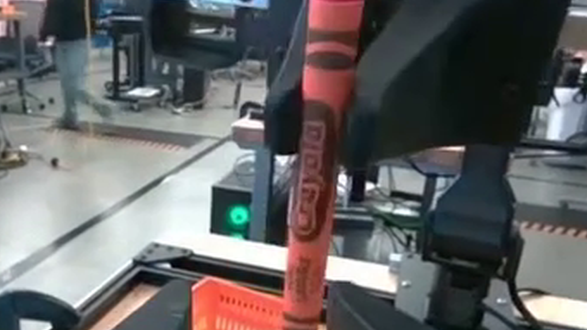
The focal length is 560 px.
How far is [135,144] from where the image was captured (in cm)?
481.0

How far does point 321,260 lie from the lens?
11.3 centimetres

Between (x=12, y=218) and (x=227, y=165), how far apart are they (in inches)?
71.48

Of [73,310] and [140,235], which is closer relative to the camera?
[73,310]

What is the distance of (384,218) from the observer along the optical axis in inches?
106.78

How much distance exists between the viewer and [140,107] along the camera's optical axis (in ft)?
19.169

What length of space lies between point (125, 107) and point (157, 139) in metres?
0.995

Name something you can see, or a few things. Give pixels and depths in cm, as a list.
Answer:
- red-orange crayon (308,156): 10.3 cm

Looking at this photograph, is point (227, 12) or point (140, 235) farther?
point (140, 235)

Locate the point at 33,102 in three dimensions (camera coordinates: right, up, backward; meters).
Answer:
(-2.620, 0.635, -5.393)

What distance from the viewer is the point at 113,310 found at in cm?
59.8

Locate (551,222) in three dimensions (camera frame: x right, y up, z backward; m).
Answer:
(1.572, -0.363, -3.674)

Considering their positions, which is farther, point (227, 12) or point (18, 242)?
point (18, 242)

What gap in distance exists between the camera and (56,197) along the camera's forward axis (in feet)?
11.274

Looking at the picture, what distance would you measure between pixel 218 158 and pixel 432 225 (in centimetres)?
411.7

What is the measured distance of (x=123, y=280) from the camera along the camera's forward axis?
63.7 centimetres

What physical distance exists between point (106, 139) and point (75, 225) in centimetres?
196.6

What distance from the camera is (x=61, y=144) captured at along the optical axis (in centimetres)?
458.1
